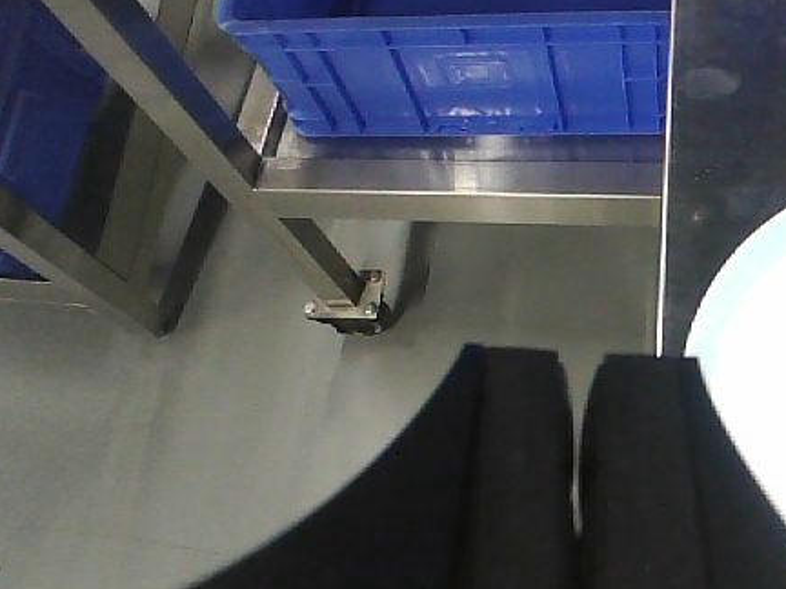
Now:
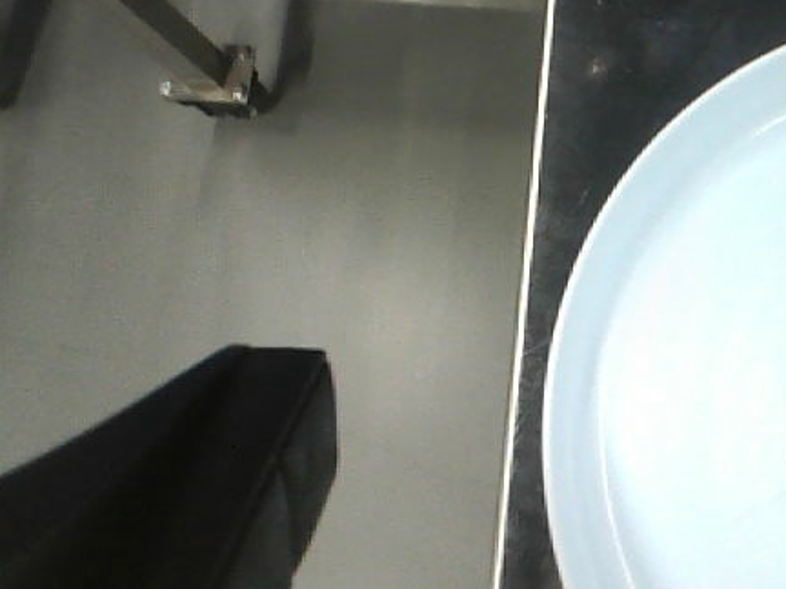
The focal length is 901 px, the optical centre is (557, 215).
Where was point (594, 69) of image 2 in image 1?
[695, 218]
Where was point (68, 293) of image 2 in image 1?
[205, 497]
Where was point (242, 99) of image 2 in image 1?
[372, 315]
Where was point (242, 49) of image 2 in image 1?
[374, 273]
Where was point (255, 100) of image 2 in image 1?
[381, 317]
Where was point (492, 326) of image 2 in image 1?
hidden
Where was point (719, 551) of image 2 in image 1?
out of view
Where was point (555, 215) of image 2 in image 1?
[676, 305]
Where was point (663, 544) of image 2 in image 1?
hidden
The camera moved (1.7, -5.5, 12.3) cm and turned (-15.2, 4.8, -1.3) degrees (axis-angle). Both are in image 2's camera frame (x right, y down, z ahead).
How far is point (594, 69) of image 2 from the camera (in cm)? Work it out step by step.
In image 1: (695, 218)
Lens distortion: small
Without the rotation = (695, 218) rotated by (15.2, -4.8, 1.3) degrees = (624, -23)
Disparity in y = -23 - 69 = -92 px
Pixels from centre = -23 - 215 = -238 px
Depth = (focal length * move down - pixels from centre * move ahead) / disparity = (901 * (-5.5) - (-238) * 12.3) / (-92) = (-4955.5 - (-2927.4)) / (-92) = -2028.1 / (-92) = 22.0 cm
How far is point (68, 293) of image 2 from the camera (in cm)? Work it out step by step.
In image 1: (205, 497)
Lens distortion: small
Without the rotation = (205, 497) rotated by (15.2, -4.8, 1.3) degrees = (129, 246)
Disparity in x = 129 - 68 = 61 px
Pixels from centre = 129 - 557 = -428 px
Depth = (focal length * move right - pixels from centre * move ahead) / disparity = (901 * 1.7 - (-428) * 12.3) / 61 = (1531.7 - (-5264.4)) / 61 = 6796.1 / 61 = 111.4 cm
